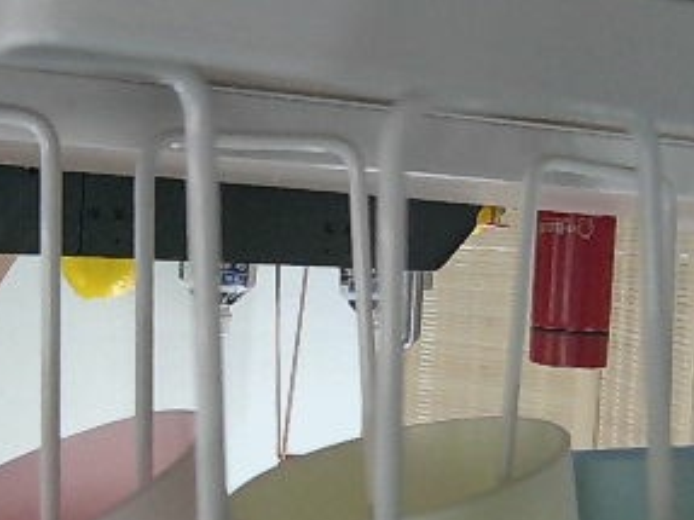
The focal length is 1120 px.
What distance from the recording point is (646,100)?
0.12 meters

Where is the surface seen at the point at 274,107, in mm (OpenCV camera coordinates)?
(-15, -32, 235)

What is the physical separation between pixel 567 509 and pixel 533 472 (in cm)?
1.4

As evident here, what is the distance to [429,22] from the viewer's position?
0.356 feet

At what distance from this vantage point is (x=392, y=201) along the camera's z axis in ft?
0.47

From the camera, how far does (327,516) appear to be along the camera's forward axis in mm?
221

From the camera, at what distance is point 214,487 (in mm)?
135

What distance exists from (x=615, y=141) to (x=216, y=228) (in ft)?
0.51

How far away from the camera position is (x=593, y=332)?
886mm

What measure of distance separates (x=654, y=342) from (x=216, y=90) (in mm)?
108

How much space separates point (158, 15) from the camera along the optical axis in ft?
0.32

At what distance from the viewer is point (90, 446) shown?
0.24m

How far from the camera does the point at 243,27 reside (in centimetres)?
10.0

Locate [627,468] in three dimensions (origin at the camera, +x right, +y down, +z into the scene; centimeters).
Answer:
(6.3, 4.7, 25.2)

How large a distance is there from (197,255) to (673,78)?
5.7cm

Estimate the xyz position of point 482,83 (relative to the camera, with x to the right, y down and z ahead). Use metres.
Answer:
(0.013, -0.018, 0.112)
